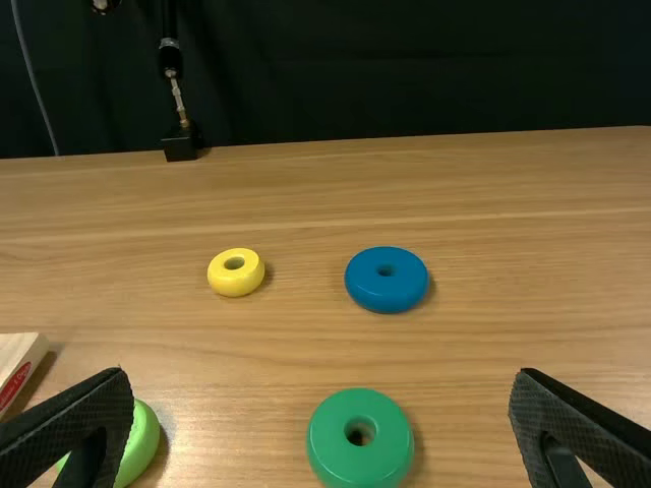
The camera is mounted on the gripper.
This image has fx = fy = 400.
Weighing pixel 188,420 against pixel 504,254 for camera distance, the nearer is pixel 188,420.
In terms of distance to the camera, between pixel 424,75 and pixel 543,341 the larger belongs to pixel 424,75.
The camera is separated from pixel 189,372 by 275 mm.
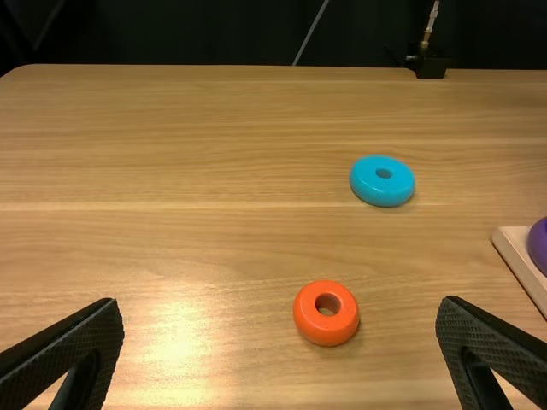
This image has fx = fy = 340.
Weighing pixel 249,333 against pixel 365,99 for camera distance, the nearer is pixel 249,333.
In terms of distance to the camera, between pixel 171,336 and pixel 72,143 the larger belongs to pixel 72,143.
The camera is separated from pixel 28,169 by 345 mm.
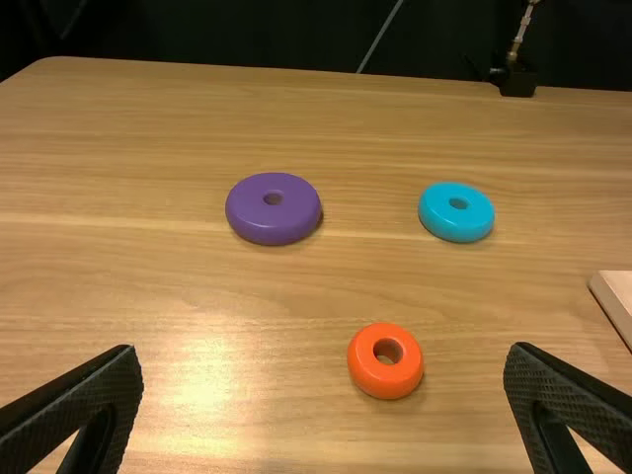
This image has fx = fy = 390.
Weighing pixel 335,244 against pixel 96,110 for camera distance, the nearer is pixel 335,244.
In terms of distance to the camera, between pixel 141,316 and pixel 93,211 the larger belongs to pixel 93,211.
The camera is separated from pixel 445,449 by 197 mm.
